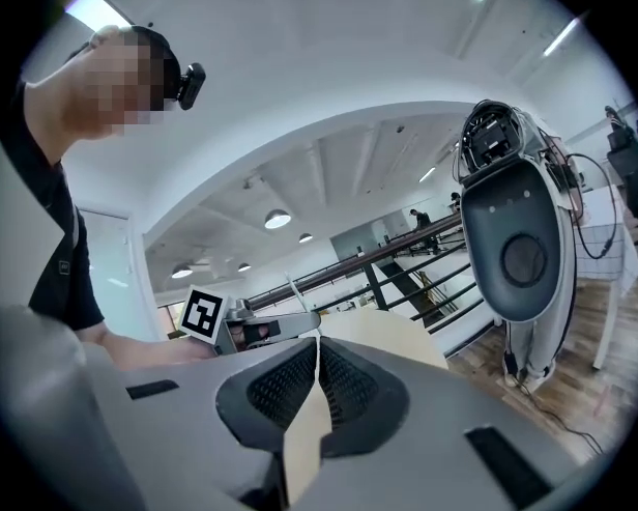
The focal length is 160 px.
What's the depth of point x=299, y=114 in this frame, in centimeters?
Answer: 115.6 cm
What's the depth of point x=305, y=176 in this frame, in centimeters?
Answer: 420.9 cm
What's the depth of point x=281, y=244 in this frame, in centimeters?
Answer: 655.7 cm
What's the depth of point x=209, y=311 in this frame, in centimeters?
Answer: 17.0 cm
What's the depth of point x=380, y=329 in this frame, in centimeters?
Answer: 51.7 cm
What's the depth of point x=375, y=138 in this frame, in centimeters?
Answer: 339.3 cm
